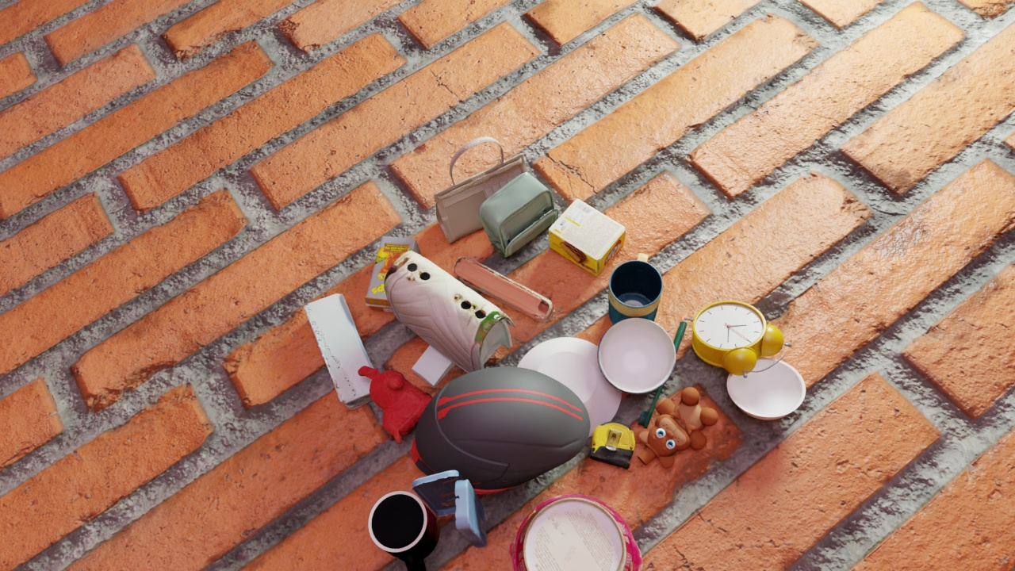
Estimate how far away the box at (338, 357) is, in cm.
120.6
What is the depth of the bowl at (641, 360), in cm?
113.0
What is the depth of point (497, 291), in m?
1.206
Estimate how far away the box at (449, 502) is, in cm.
97.8
